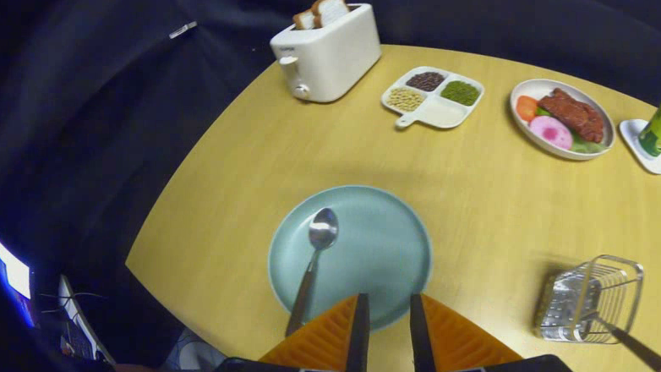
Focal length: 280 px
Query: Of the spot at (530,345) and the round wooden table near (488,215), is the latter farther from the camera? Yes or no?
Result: yes
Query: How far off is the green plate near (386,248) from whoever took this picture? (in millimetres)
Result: 323 mm
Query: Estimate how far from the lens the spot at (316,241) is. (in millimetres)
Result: 357 mm
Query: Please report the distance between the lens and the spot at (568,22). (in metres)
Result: 0.318 m
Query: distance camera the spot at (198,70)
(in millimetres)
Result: 832 mm
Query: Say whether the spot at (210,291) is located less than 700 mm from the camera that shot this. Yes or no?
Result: yes
